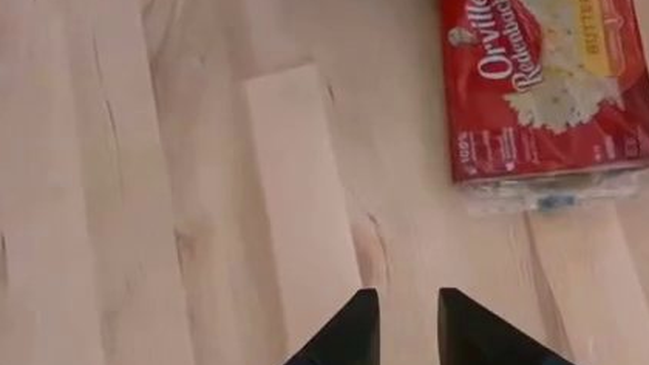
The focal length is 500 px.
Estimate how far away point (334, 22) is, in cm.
28.3
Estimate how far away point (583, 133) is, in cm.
24.8
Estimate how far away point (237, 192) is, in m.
0.265
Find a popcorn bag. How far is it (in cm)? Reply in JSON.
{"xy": [557, 135], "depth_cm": 24.8}
